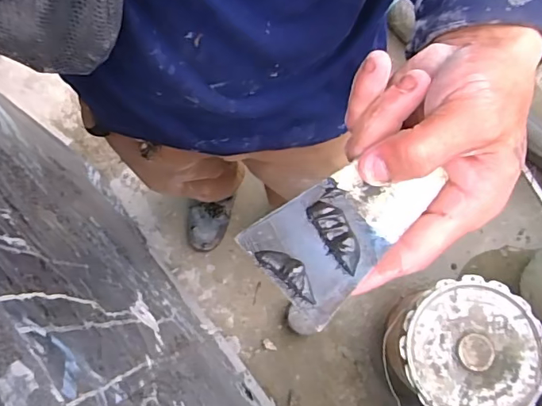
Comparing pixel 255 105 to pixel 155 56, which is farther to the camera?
pixel 255 105

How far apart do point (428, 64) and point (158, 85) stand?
0.213m

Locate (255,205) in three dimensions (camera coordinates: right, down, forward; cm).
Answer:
(-4.6, 0.6, 131.3)

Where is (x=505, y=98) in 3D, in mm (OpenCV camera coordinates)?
(101, -46, 211)

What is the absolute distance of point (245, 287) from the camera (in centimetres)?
126.9

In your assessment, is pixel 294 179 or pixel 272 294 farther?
pixel 272 294

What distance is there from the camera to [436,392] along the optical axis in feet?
3.295

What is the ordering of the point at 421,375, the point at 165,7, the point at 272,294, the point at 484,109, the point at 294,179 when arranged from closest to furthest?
the point at 484,109
the point at 165,7
the point at 294,179
the point at 421,375
the point at 272,294

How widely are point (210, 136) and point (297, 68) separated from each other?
13.4 cm

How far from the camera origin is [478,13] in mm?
258

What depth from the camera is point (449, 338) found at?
103.2cm

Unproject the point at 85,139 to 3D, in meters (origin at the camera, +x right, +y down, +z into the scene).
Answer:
(-0.537, -0.182, 1.345)

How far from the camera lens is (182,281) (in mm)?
1267

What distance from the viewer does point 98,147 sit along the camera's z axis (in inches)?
52.72

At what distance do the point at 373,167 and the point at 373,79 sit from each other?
4.5 centimetres

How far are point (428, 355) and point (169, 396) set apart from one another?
0.688 m

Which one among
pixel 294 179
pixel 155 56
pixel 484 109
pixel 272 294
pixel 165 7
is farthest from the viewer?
pixel 272 294

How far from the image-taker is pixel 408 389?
112.6cm

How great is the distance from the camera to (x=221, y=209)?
1246 mm

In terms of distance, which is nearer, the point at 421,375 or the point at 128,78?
the point at 128,78

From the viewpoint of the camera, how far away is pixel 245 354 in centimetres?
121.6

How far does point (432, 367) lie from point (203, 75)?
2.876ft

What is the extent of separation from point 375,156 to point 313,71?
222 mm
